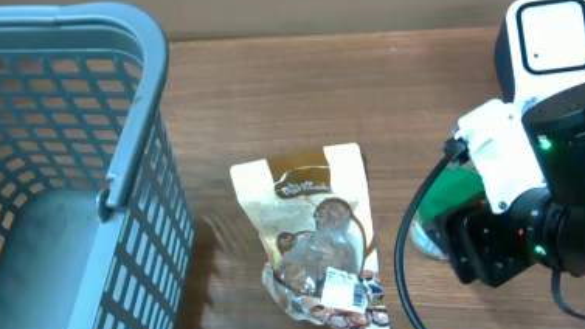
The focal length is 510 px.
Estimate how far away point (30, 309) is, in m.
0.57
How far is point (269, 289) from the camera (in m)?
0.51
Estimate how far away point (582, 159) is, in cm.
27.8
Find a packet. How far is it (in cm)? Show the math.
Pixel: (303, 197)
Endpoints: (294, 154), (326, 323)
Size in pixels = sqrt((326 - 294)^2 + (323 - 154)^2) = 172 px
Physical size ≈ 19.5 cm
Depth = focal length * physical size / size in pixels = 510 * 19.5 / 172 = 57.8 cm
